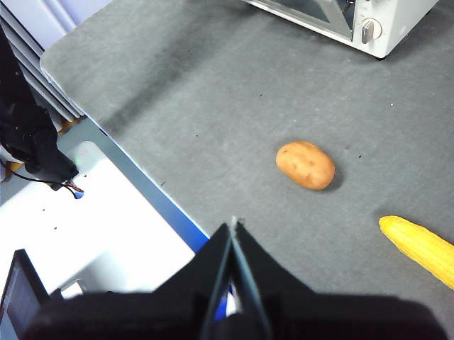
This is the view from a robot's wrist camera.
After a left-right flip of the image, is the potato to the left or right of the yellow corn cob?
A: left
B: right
B
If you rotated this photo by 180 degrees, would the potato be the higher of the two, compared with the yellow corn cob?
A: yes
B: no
B
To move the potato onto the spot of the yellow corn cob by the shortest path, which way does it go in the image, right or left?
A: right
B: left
A
